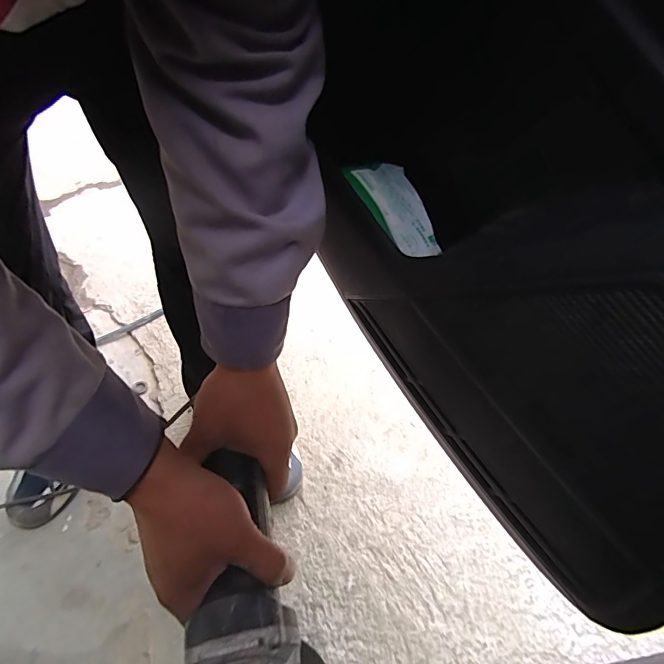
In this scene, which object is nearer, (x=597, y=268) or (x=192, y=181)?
(x=597, y=268)

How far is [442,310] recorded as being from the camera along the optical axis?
0.922ft

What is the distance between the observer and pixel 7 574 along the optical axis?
26.26 inches

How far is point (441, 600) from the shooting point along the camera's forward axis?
0.66 meters

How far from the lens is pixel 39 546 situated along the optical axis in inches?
27.57

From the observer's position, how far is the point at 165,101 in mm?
289

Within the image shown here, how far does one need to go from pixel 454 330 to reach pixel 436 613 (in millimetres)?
557

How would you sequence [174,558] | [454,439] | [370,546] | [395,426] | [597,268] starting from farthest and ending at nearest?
[395,426] → [370,546] → [454,439] → [174,558] → [597,268]

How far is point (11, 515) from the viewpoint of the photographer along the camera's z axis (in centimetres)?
70.5

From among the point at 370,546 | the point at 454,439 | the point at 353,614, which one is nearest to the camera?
the point at 454,439

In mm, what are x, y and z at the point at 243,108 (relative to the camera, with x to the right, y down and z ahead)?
(-55, -140, 277)

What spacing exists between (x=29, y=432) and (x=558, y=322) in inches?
11.73

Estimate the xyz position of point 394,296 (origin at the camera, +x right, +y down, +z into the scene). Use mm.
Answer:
(46, -27, 330)

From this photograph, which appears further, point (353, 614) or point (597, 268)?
point (353, 614)

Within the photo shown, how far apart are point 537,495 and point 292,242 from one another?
0.771 ft

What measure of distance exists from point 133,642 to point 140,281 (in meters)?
0.83

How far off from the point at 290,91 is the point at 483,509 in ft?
2.31

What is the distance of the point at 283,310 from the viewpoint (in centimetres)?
37.0

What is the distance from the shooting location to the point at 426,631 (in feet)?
2.07

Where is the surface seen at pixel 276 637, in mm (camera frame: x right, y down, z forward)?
(-35, 193, 281)

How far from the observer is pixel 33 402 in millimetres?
265

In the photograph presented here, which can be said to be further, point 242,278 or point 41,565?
point 41,565

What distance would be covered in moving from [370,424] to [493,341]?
25.27 inches
